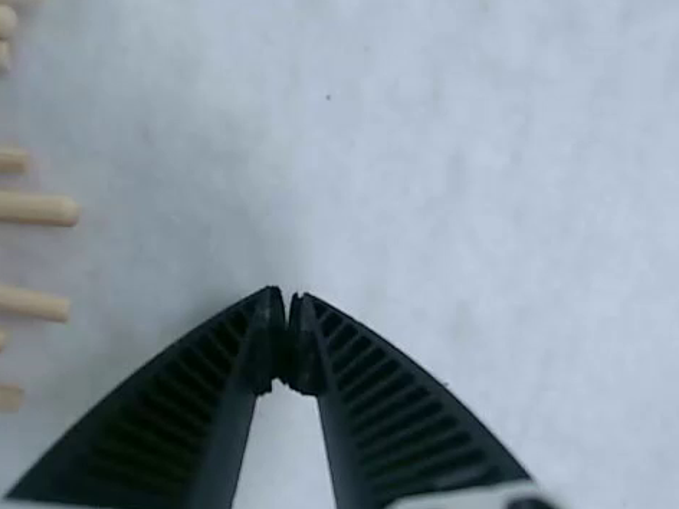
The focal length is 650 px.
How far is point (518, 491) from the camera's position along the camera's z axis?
0.276ft

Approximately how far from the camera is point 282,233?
0.145 metres

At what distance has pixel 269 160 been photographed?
0.143 meters

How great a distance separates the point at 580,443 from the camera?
0.169 meters

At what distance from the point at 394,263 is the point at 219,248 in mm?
41

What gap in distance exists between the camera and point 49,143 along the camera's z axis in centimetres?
13.2

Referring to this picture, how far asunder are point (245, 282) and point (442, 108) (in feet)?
0.199

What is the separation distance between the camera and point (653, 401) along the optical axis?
0.565ft

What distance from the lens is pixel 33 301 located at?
0.133 m

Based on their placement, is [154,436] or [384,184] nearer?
[154,436]

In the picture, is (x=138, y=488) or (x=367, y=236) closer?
(x=138, y=488)

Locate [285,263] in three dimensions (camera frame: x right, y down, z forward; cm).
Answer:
(-1.2, 0.2, 14.7)

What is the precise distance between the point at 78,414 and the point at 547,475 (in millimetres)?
114

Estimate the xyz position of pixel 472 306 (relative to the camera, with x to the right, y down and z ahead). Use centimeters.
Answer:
(3.2, 1.3, 15.8)

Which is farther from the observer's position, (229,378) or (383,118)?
(383,118)

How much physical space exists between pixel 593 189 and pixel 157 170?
10.4cm

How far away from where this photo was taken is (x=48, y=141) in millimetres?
132

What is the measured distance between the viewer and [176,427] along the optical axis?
9.5 cm

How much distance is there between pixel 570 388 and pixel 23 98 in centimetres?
14.3

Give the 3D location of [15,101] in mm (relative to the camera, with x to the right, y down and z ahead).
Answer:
(-65, -31, 130)

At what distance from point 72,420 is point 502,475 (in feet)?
0.308
